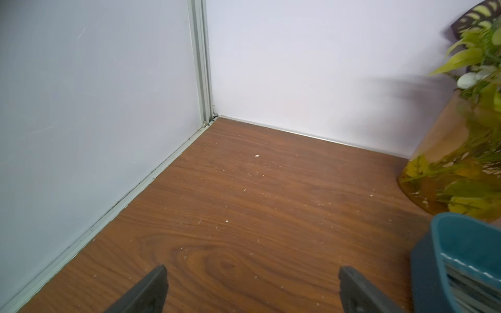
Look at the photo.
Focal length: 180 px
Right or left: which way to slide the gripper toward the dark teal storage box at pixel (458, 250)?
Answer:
Right
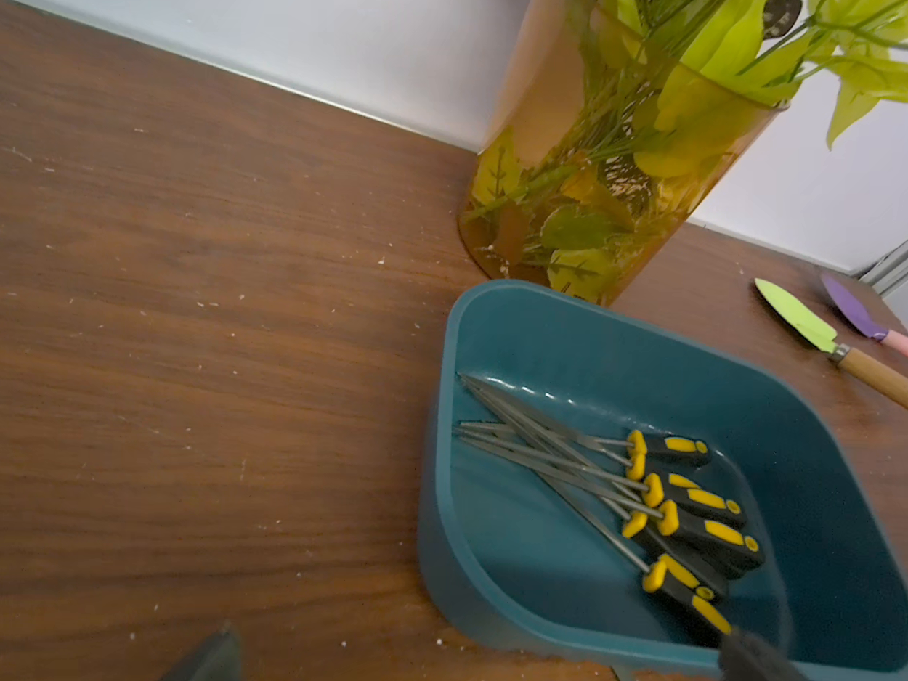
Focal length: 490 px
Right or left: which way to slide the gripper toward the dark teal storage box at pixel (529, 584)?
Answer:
Right
